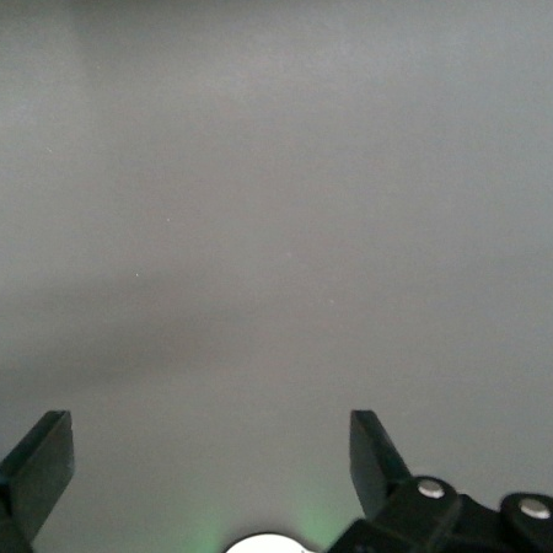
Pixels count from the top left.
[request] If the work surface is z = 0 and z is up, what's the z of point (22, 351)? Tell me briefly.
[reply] It's 0.0 in up.
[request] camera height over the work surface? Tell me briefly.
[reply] It's 22.4 in up.
